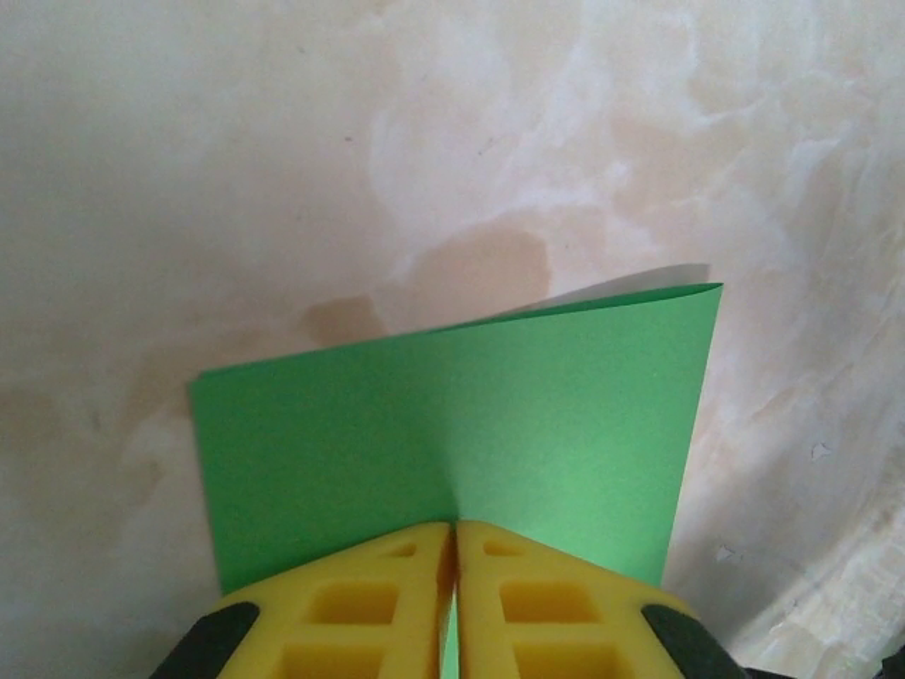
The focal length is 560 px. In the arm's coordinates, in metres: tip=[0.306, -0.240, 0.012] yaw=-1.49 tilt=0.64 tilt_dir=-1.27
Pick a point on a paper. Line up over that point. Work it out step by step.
Paper: pixel (453, 409)
Spot straight below the gripper: (447, 547)
Gap right in the image ~ -0.001 m
Gap up in the image ~ 0.026 m
Image right, in the arm's axes = (cos(yaw), sin(yaw)) = (cos(-1.49), sin(-1.49)) = (0.081, -0.997)
Image up, in the arm's axes = (-sin(yaw), cos(yaw)) = (0.997, 0.081)
Move = gap right * image right + gap up * image up = -0.001 * (0.081, -0.997) + 0.026 * (0.997, 0.081) = (0.026, 0.003) m
Target = tip + move = (0.306, -0.240) + (0.026, 0.003) = (0.332, -0.237) m
Length of the move = sqrt(0.026**2 + 0.003**2) = 0.026 m
Lined up to begin with (within 0.02 m)? 0.026 >= 0.02, so no
